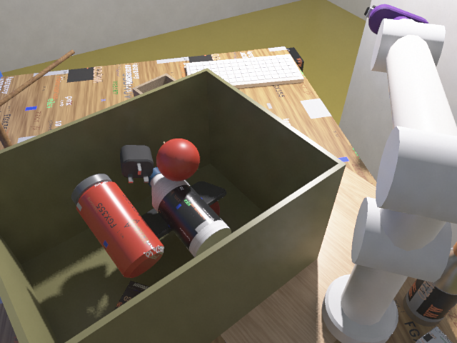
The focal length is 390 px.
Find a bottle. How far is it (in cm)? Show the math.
Location: (186, 214)
Edge pixels: (166, 222), (198, 195)
Span in the image = sqrt((198 - 166)^2 + (222 - 195)^2) = 42 px
Real span: about 6.1 cm
Depth = focal length * real span / span in the image = 390 * 6.1 / 42 = 56.6 cm
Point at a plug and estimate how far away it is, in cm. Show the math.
Location: (136, 162)
Edge pixels: (121, 163), (153, 163)
Span in the image = 153 - 121 = 32 px
Real span: about 4.6 cm
Depth = focal length * real span / span in the image = 390 * 4.6 / 32 = 56.1 cm
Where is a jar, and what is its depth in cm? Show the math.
Location: (117, 225)
Edge pixels: (86, 179), (148, 268)
Span in the image = sqrt((148 - 86)^2 + (268 - 179)^2) = 108 px
Real span: about 14.9 cm
Depth = focal length * real span / span in the image = 390 * 14.9 / 108 = 53.8 cm
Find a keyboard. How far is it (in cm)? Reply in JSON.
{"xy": [253, 71], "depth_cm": 104.2}
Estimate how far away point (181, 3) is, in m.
2.958
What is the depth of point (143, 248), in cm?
49.9
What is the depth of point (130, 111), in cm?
60.3
